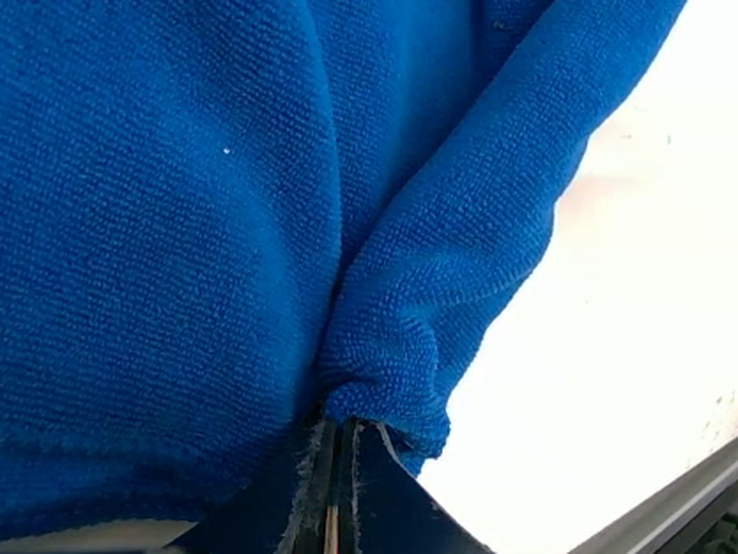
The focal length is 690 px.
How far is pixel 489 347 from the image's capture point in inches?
8.16

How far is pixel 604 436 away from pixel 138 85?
0.745ft

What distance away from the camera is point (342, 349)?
135mm

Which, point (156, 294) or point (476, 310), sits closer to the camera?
point (156, 294)

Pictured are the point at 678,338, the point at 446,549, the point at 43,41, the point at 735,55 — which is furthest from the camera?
the point at 735,55

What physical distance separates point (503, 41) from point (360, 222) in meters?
0.063

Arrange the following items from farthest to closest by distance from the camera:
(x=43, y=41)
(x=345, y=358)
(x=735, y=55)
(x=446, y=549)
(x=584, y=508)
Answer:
(x=735, y=55), (x=584, y=508), (x=345, y=358), (x=43, y=41), (x=446, y=549)

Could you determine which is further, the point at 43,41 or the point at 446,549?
the point at 43,41

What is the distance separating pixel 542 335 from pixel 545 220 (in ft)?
0.297

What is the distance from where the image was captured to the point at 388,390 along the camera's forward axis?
0.129 metres

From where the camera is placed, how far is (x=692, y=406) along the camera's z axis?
0.348m

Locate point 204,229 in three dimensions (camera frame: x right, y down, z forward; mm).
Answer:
(-28, -8, 120)

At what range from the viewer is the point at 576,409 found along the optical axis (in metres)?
0.252

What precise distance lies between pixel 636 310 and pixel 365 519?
0.756 feet

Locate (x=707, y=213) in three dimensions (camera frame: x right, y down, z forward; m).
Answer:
(0.169, -0.032, 0.340)

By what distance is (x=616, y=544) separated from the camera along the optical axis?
0.945 ft

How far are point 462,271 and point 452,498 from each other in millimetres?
91

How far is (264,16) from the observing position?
0.399 feet

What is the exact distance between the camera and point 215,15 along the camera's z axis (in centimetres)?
11.9

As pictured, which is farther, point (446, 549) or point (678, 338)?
point (678, 338)

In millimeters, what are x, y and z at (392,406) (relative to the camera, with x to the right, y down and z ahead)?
(4, 24, 129)

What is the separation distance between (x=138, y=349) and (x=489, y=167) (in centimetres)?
7.6

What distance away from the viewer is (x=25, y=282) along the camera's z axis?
10.4 centimetres
